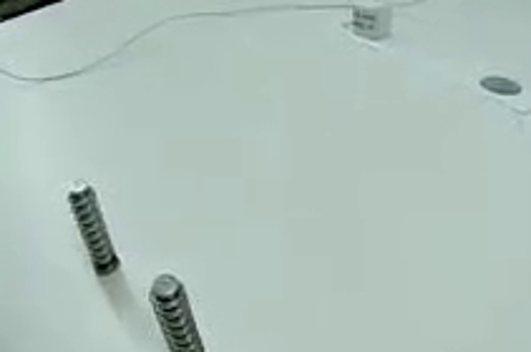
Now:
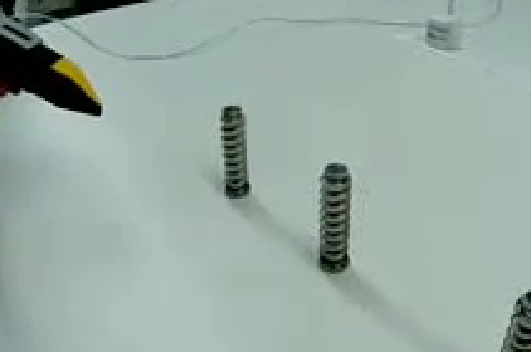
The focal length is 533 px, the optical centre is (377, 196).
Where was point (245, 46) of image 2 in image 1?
[154, 52]
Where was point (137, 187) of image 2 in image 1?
[10, 260]
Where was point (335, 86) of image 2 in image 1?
[238, 101]
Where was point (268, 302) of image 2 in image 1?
out of view
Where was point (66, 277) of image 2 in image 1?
out of view
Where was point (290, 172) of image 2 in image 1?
[164, 232]
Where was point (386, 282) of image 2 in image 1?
out of view
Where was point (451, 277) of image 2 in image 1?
out of view
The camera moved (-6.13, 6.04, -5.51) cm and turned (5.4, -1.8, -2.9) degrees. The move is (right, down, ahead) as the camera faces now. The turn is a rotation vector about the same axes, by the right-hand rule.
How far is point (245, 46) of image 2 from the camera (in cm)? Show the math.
In image 1: (154, 52)
Lens distortion: too large to triangulate
Depth by eye ~ 60.3 cm
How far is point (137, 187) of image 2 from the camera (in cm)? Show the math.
In image 1: (10, 260)
Lens distortion: too large to triangulate
Depth by eye ~ 33.1 cm
